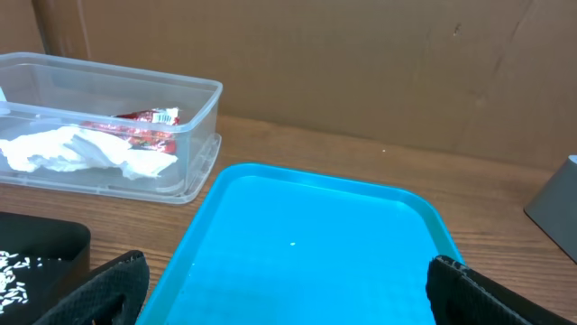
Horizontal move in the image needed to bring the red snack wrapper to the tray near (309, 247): right.
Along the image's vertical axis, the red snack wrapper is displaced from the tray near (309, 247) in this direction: up.
